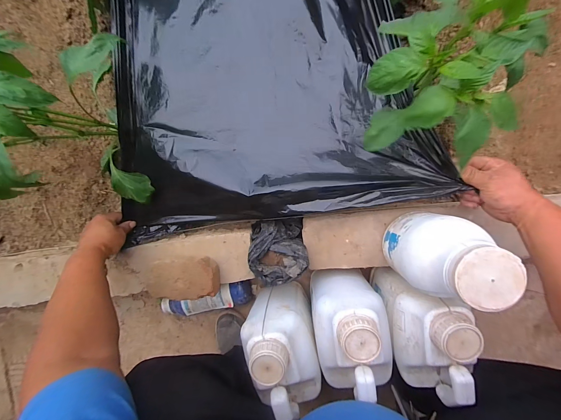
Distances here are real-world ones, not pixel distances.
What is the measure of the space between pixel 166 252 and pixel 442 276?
53.1cm

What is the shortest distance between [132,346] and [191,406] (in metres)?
0.55

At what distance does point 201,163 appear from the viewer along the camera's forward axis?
52.6 centimetres

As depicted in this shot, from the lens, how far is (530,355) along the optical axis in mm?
671

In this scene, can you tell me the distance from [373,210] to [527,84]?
497 millimetres

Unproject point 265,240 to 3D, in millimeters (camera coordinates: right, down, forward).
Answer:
(-32, 65, 544)

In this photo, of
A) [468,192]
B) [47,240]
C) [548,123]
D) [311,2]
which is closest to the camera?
[468,192]

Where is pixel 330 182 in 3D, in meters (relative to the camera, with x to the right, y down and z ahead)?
(0.100, -0.055, 0.507)

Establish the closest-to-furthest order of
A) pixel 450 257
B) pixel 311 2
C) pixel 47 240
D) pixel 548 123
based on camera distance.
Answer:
1. pixel 450 257
2. pixel 311 2
3. pixel 548 123
4. pixel 47 240

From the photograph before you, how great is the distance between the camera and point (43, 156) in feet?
2.46

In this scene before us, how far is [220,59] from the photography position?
1.705 feet

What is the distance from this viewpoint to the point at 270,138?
21.11 inches

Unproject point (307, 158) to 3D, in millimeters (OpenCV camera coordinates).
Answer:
(56, -105, 525)

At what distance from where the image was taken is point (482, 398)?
0.40 m

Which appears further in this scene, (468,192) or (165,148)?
(165,148)

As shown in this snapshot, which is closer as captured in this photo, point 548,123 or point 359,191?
point 359,191

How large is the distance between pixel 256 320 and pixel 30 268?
562 millimetres

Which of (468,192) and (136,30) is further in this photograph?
(136,30)

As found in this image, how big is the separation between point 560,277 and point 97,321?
2.101ft

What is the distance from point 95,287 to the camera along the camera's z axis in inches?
16.11

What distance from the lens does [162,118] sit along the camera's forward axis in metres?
0.53

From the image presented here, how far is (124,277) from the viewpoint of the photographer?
59.4 centimetres

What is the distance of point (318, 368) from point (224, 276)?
272mm
